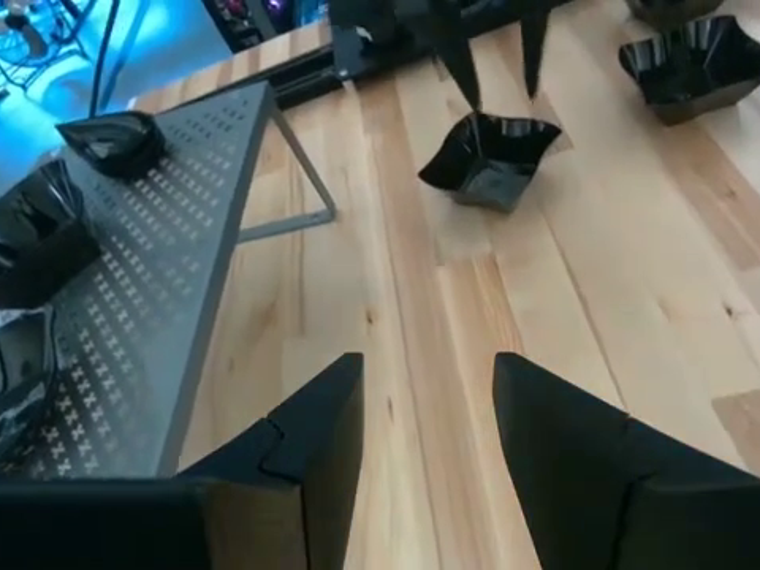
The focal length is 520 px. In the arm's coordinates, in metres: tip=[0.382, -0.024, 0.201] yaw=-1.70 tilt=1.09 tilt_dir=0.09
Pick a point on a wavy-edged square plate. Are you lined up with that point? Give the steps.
Wavy-edged square plate: pixel (490, 159)
Where the gripper would land if lowered vertically: below the picture
Gap right in the picture ≈ 0.009 m
Gap up in the picture ≈ 0.300 m
Picture right, in the arm's axes = (cos(yaw), sin(yaw)) = (cos(-1.70), sin(-1.70)) = (-0.129, -0.992)
Picture up, in the arm's axes = (-sin(yaw), cos(yaw)) = (0.992, -0.129)
Move = gap right · picture right + gap up · picture up = 0.009 · (-0.129, -0.992) + 0.300 · (0.992, -0.129) = (0.296, -0.048) m
Goal = tip + move = (0.382, -0.024) + (0.296, -0.048) = (0.678, -0.072) m
Distance to move = √(0.296² + (-0.048)²) = 0.300 m
Lined up (within 0.02 m)? 0.300 ≥ 0.02, so no
